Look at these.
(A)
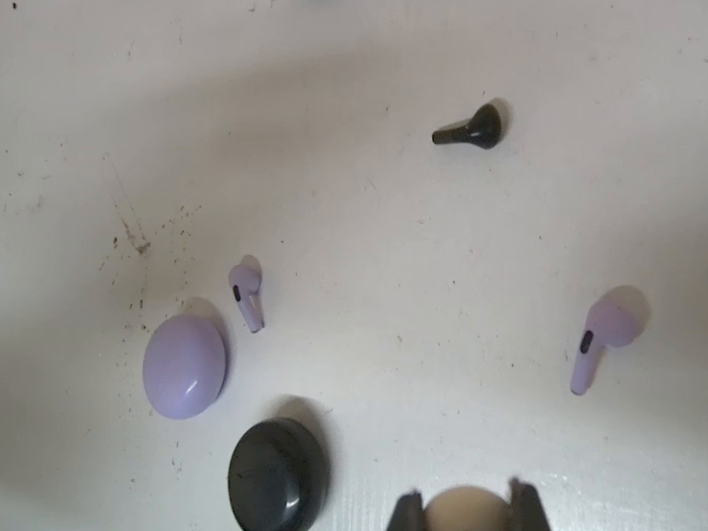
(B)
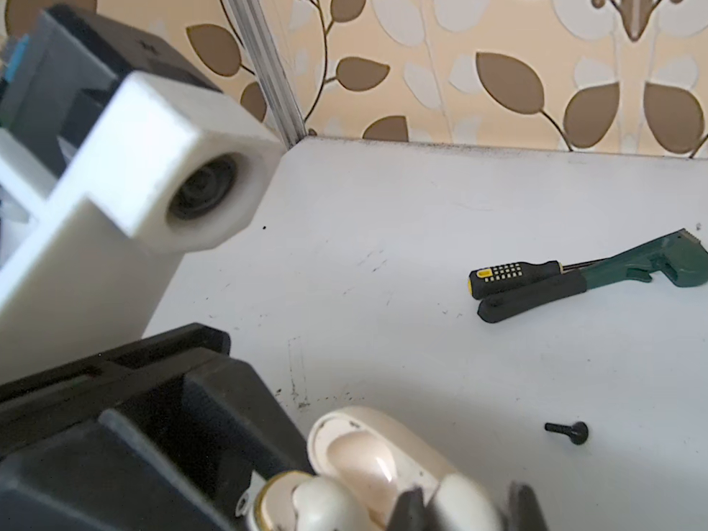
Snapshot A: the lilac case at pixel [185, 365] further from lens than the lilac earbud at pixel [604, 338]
yep
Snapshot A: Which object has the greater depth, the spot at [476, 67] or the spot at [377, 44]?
the spot at [377, 44]
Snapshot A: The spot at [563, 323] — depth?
0.165 m
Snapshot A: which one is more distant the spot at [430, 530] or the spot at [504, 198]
the spot at [504, 198]
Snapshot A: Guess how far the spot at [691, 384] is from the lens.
0.137 m
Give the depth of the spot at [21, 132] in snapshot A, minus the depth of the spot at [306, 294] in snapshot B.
-0.105 m
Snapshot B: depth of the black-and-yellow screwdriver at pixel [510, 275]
0.448 m
